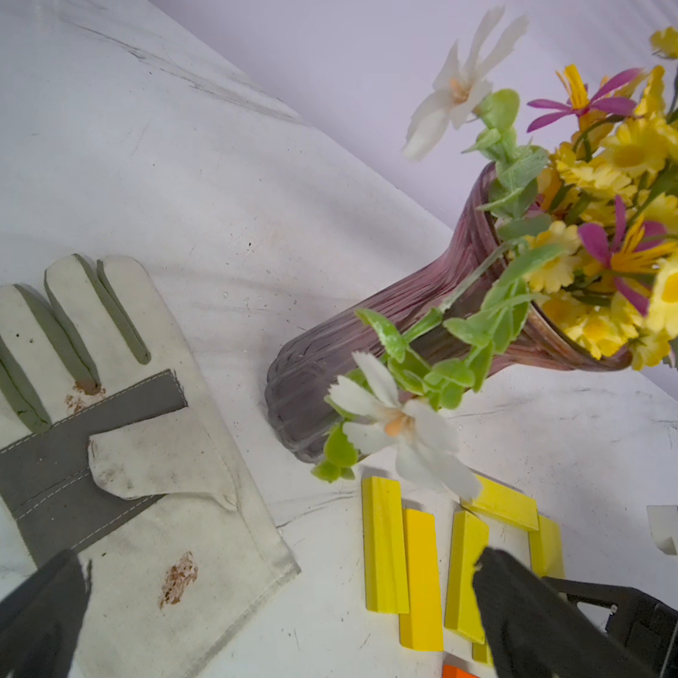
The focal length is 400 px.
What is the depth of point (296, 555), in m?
0.294
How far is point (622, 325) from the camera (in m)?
0.132
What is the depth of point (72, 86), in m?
0.359
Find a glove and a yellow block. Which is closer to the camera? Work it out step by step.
Glove: at (77, 400), depth ≈ 26.0 cm
Yellow block: at (420, 624), depth ≈ 30.5 cm
Depths: 26.0 < 30.5
Closer: glove
